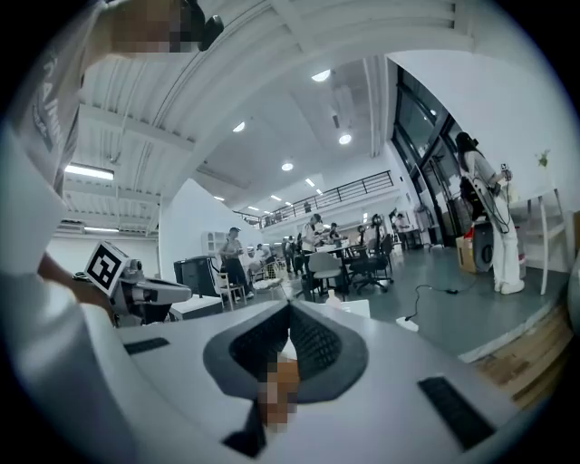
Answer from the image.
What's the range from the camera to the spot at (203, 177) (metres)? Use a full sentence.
The spot at (203, 177) lies at roughly 5.963 metres from the camera.

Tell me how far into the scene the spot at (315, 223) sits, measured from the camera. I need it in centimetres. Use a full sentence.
From the viewpoint of this photo, the spot at (315, 223) is 290.1 centimetres away.

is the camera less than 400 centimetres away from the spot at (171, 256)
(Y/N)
Y.

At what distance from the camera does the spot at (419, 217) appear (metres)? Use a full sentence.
The camera sees the spot at (419, 217) at a depth of 3.278 metres.

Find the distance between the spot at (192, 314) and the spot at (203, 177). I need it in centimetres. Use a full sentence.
The segment joining the spot at (192, 314) and the spot at (203, 177) has a length of 715.7 centimetres.

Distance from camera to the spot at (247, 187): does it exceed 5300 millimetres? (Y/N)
Y.

